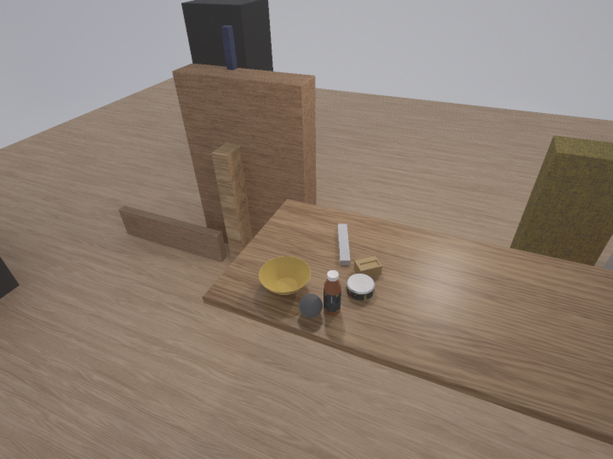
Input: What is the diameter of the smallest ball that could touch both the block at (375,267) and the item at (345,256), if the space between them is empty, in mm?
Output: 24
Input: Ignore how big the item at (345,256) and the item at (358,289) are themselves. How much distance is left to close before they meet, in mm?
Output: 75
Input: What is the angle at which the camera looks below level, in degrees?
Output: 37
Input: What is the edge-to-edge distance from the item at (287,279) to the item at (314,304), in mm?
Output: 24
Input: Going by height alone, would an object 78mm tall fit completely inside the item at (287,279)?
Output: No
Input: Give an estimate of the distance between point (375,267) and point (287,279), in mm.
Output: 274
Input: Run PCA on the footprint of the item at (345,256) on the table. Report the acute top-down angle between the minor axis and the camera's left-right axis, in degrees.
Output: 3
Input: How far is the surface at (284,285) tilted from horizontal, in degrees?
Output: 0
